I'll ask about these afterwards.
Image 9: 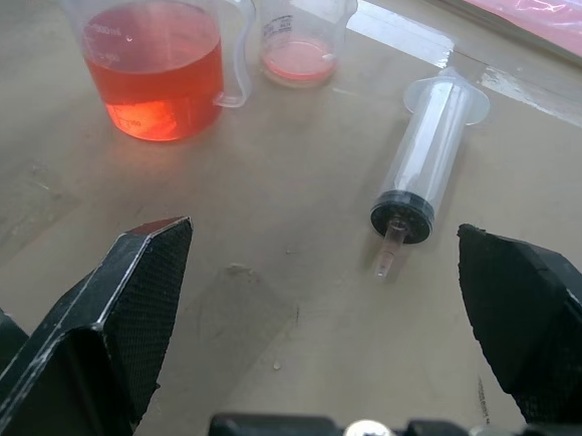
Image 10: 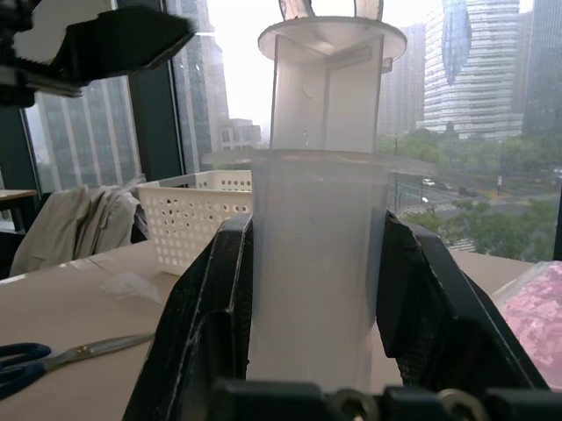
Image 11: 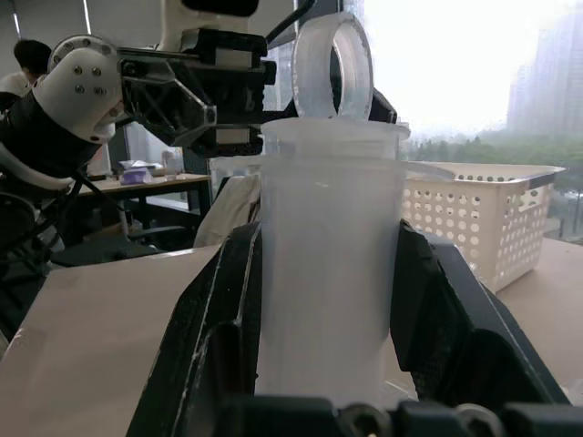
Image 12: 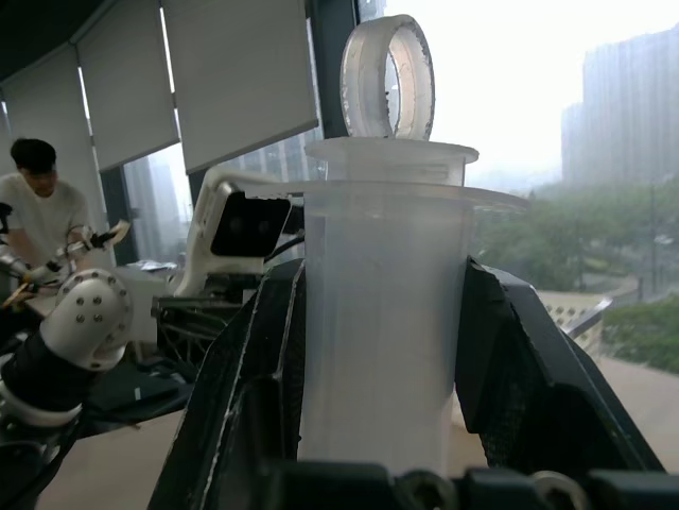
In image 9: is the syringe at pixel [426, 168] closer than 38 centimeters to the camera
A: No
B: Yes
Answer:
B
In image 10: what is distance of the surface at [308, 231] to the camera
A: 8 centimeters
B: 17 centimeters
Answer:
A
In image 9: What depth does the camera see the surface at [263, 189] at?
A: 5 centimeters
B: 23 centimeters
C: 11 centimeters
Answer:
B
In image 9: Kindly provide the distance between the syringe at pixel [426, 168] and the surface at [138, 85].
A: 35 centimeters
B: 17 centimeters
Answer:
B
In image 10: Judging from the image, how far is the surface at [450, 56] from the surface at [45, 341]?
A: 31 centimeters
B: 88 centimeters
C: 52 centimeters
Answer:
B
